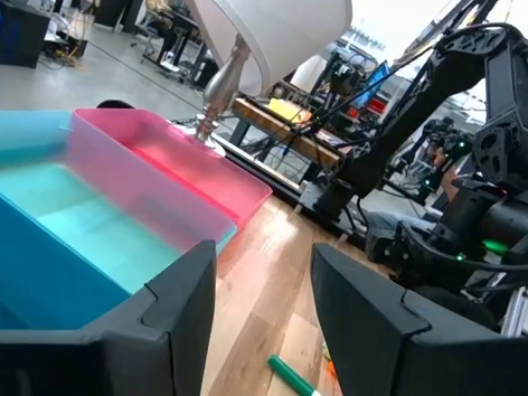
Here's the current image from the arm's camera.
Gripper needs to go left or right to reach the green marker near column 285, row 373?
right
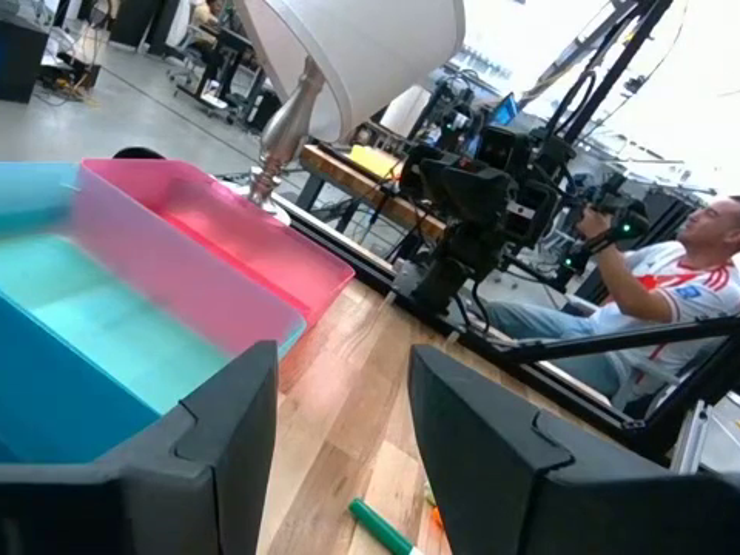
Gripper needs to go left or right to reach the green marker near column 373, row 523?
right
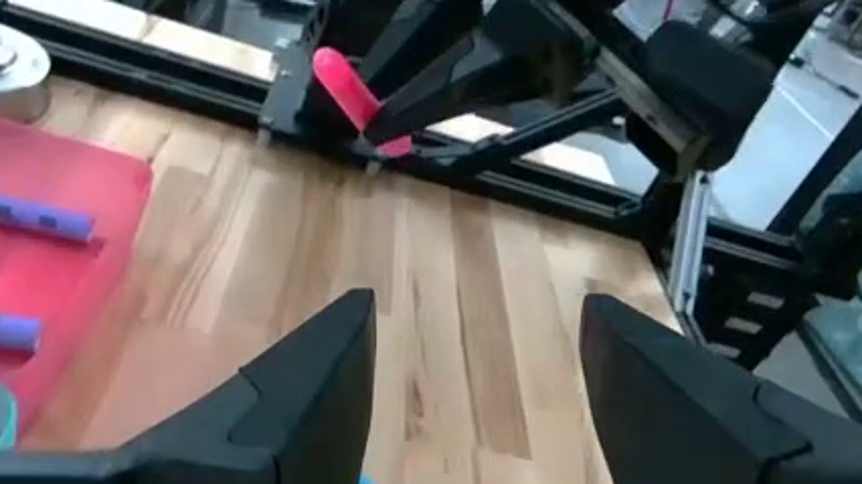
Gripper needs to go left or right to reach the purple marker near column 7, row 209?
left
